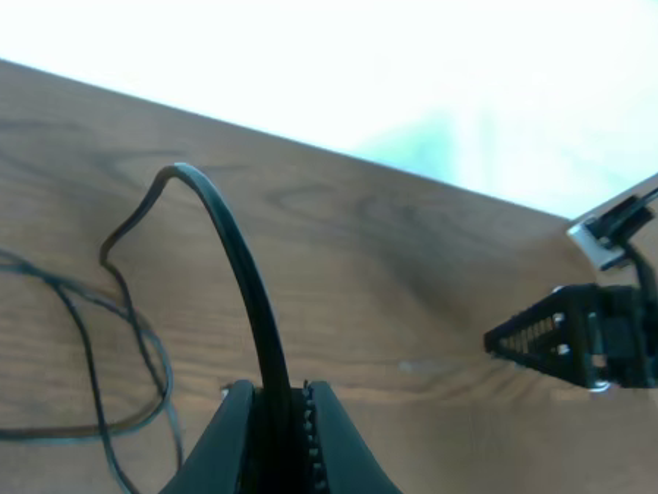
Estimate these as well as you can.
Estimate the camera's range to the point at (409, 480). Answer in millimetres. A rough figure will do. -> approx. 506 millimetres
camera to the point at (79, 223) distance pls
Answer in millimetres. A rough figure will do. -> approx. 427 millimetres
Could you check which is nearer to the camera, the point at (141, 170) or the point at (488, 249)? -> the point at (141, 170)
How do the point at (589, 392) and the point at (375, 365) compare, which is closer to the camera? -> the point at (375, 365)
How far does the point at (654, 169) lie from the point of view of this shot in millimetres? A rough figure will do. -> approx. 882 millimetres
Estimate the true distance between the point at (409, 480) and the point at (589, 392). Answer in millimetres. A rough figure will do. -> approx. 403 millimetres
distance from the point at (654, 169) to the point at (488, 249) in millimetres? A rough figure will do. -> approx. 354 millimetres
Give the 3D distance separating the point at (375, 365) and the point at (141, 170). Answer in millimetres. A rough figure will do. -> approx. 338 millimetres
